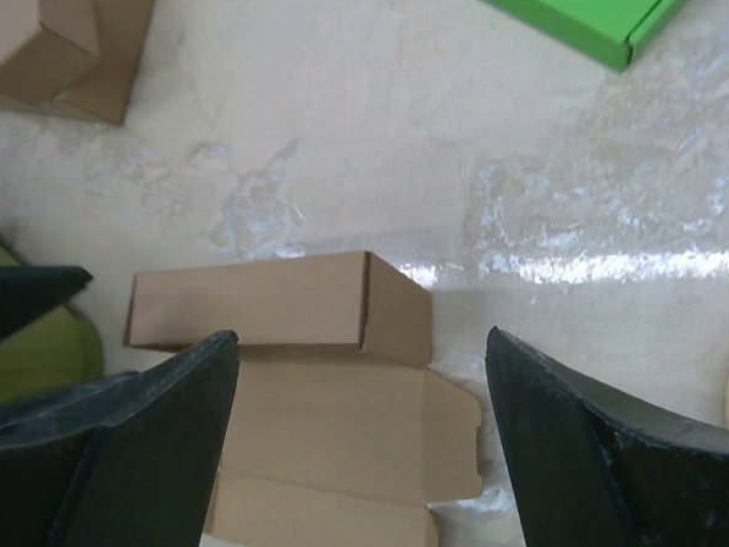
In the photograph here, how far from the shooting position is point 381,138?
0.356 meters

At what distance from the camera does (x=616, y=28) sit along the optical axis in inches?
10.59

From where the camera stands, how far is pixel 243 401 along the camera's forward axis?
0.383 meters

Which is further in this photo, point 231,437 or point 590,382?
point 231,437

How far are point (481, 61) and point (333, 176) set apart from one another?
13.2 cm

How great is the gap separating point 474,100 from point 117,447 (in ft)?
1.023

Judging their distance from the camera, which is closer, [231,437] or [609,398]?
[609,398]

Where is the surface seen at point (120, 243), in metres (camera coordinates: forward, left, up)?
(0.472, 0.241, 0.029)

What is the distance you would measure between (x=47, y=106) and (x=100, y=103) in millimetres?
67

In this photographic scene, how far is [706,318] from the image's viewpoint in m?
0.255

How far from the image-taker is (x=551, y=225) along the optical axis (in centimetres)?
29.6

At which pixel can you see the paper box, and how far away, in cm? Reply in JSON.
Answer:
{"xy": [281, 300], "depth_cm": 26.1}

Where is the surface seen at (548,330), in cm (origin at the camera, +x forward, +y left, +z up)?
(28.9, -11.1, -3.4)

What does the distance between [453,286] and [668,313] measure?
0.123 meters

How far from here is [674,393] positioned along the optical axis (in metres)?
0.257

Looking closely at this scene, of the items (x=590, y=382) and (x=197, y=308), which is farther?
(x=197, y=308)

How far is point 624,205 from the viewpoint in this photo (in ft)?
0.915

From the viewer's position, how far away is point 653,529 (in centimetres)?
6.4
